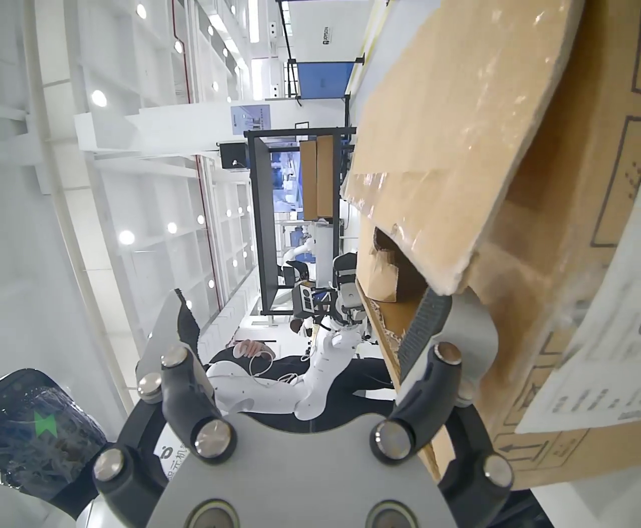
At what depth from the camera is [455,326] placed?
3.18 inches

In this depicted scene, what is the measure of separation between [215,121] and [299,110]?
1.178 m

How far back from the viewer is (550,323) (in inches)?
3.24

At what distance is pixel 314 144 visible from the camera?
91.6 cm

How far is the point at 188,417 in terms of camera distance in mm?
63

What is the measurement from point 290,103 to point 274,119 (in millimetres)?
305

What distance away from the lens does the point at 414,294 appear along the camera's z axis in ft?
1.052

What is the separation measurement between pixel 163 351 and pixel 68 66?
187.03 inches

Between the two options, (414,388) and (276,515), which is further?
(414,388)

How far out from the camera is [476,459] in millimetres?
64

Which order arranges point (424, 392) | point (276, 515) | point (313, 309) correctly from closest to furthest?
1. point (276, 515)
2. point (424, 392)
3. point (313, 309)

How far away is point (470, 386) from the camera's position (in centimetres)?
7.8

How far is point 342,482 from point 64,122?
4.826m

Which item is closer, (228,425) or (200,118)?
(228,425)

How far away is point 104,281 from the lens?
11.430ft

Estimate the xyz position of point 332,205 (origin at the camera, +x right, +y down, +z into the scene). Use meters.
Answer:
(0.060, -0.219, 0.954)

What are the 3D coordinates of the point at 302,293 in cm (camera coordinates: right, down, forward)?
(-3.0, 6.7, 50.5)

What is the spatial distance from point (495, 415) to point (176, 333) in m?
0.134

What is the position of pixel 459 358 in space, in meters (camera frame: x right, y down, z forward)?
(0.044, 0.030, 0.075)

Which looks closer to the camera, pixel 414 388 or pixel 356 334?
pixel 414 388

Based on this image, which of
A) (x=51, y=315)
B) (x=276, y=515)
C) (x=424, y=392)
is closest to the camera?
(x=276, y=515)

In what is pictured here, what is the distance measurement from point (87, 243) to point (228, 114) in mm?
2744

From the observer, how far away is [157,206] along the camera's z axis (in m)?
4.355
